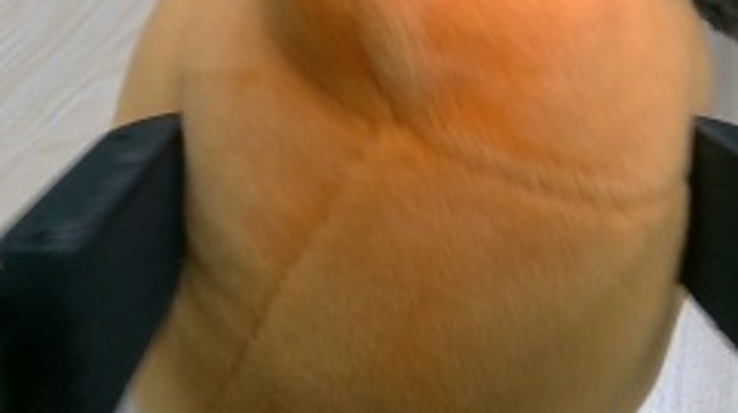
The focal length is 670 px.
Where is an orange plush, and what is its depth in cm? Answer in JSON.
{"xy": [424, 59], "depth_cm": 7.1}
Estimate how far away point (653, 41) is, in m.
0.077
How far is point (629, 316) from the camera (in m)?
0.084
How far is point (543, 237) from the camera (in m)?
0.075
